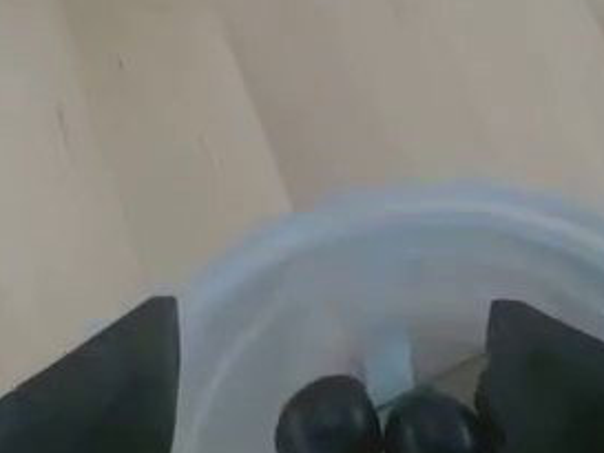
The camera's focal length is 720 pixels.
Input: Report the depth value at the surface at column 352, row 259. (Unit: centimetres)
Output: Close to 18.6 cm.
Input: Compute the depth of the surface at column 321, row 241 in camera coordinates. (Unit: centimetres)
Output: Roughly 18.6 cm from the viewpoint.
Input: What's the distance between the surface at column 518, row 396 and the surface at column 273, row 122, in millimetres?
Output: 125 mm or so.
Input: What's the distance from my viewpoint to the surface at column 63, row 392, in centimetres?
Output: Roughly 7.3 cm from the viewpoint.
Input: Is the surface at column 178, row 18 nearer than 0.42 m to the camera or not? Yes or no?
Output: Yes
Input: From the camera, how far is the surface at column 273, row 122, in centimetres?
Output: It's 20.4 cm away.
